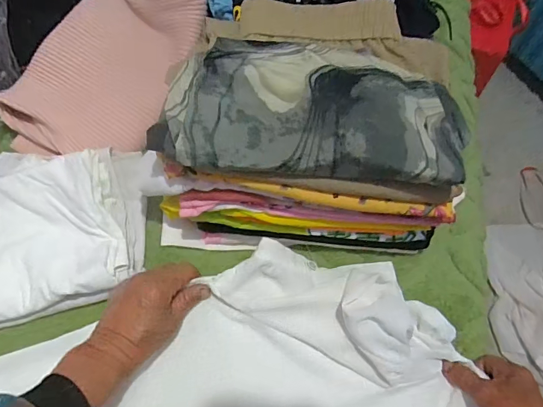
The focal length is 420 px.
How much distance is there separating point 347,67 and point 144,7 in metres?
0.347

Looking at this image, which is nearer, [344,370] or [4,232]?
[344,370]

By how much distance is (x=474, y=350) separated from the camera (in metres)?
0.462

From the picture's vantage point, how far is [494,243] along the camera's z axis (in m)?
0.942

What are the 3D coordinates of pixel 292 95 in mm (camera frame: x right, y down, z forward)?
(18, -90, 349)

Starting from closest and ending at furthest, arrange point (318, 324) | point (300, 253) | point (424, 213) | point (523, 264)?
point (424, 213)
point (318, 324)
point (300, 253)
point (523, 264)

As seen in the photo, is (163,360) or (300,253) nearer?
(163,360)

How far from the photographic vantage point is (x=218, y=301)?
42.1cm

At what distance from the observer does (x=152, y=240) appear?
48.9 cm

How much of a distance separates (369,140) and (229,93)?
0.409 ft

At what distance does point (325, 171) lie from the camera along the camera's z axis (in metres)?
0.351

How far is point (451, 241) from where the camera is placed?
1.647 feet

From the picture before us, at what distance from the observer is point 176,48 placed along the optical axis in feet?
1.813

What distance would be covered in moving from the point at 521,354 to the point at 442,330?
0.522 meters

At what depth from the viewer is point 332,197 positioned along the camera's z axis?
0.380m

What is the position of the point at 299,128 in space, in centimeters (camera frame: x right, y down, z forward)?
(2.3, -6.2, 34.4)

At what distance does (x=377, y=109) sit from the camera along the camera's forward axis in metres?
0.349

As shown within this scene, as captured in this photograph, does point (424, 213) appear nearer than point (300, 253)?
Yes

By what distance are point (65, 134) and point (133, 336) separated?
0.923 ft

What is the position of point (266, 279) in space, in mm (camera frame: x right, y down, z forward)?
(-5, 78, 427)

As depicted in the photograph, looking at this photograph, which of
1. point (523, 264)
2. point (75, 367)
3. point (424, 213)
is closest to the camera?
point (75, 367)

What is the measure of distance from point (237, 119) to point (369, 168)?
11.7cm

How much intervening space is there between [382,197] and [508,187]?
775 mm
